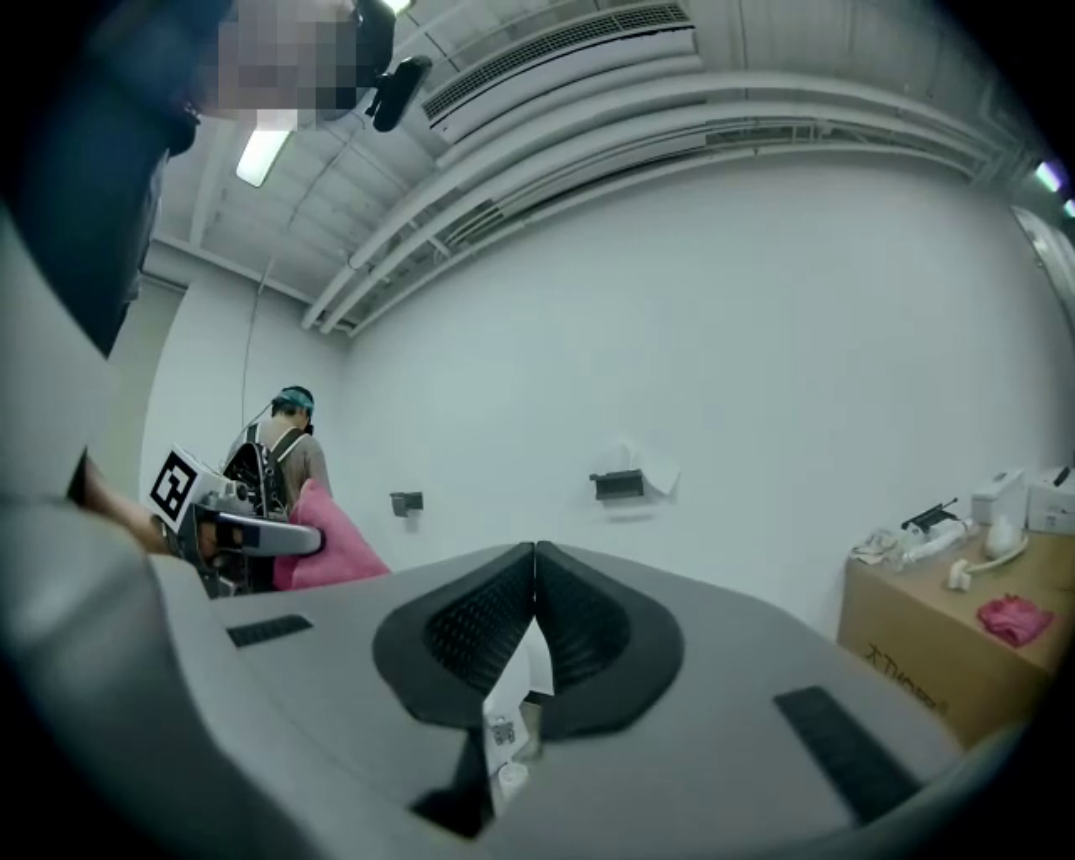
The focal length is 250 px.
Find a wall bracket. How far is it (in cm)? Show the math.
Pixel: (620, 486)
Endpoints: (594, 488), (643, 483)
Size in the image = sqrt((643 - 594)^2 + (488 - 483)^2) = 49 px
Actual size ≈ 16.7 cm
Distance from the camera = focal length * actual size / size in the image = 250 * 16.7 / 49 = 85.2 cm
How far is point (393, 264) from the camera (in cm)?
132.3
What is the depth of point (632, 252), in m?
0.941
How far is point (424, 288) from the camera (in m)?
1.582
